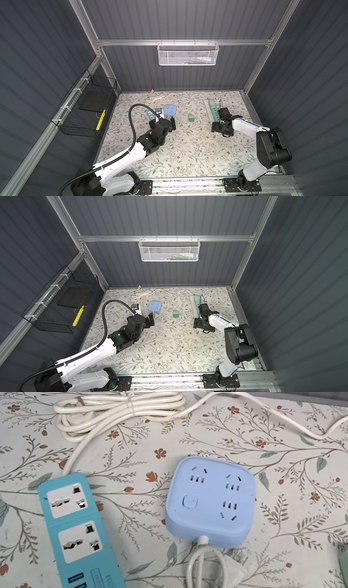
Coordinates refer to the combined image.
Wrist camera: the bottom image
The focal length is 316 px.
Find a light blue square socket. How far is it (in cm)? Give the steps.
Position in the image: (211, 505)
Endpoints: (168, 492), (254, 513)
Size in pixels = sqrt((254 - 168)^2 + (513 - 492)^2) = 89 px
Actual size: about 9.9 cm
Depth = focal length * actual size / size in pixels = 316 * 9.9 / 89 = 35.2 cm
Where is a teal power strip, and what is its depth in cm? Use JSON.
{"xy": [84, 556], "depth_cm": 29.4}
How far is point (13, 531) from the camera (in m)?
0.330
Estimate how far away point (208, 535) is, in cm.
33.6
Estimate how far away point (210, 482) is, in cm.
36.9
